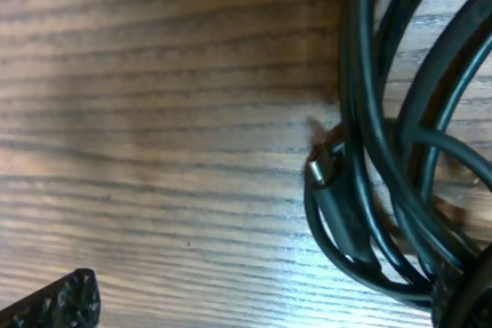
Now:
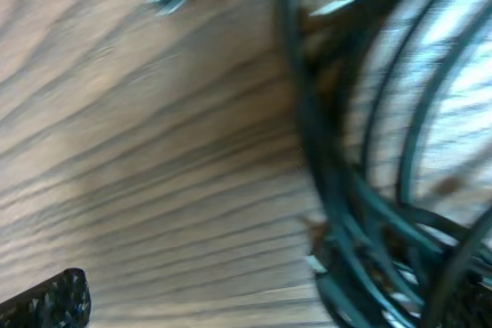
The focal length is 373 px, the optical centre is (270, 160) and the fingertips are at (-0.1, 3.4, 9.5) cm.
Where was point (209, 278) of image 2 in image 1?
[188, 122]
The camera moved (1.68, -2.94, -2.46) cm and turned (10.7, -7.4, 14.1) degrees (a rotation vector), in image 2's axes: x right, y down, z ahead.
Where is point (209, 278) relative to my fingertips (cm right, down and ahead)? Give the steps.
Match in image 1: (188, 122)
Lens distortion: small
Without the rotation = (188, 122) rotated by (-10.7, 7.4, -14.1) degrees = (239, 206)
Parallax in y = 206 - 278 = -72 px
Pixels from centre = 206 - 160 = 46 px
Depth = (focal length * move down - pixels from centre * move ahead) / parallax = (373 * (-2.94) - 46 * (-2.46)) / (-72) = (-1096.62 - (-113.16)) / (-72) = -983.46 / (-72) = 13.7 cm
Right of the camera = (x - centre x) * depth / focal length = (209 - 270) * 13.7 / 373 = -2.2 cm
Down from the camera = (y - centre y) * depth / focal length = (278 - 160) * 13.7 / 373 = 4.3 cm
From the fingertips = (right, down, depth) - fingertips = (-2.2, 4.3, 13.7) - (-0.1, 3.4, 9.5) = (-2.1, 0.9, 4.2) cm
If I closed now, would that point be between the fingertips? no
